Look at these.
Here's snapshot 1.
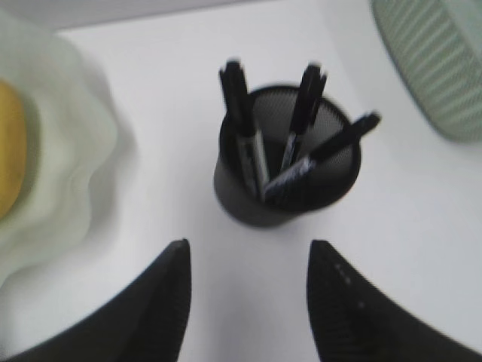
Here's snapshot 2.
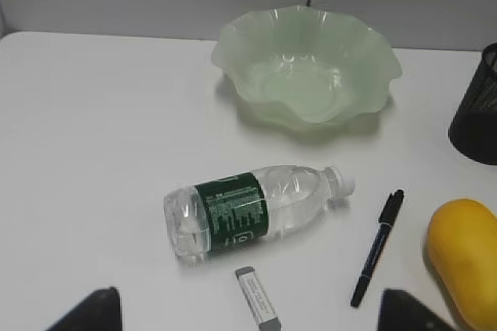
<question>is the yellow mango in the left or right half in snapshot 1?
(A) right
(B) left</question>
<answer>(B)</answer>
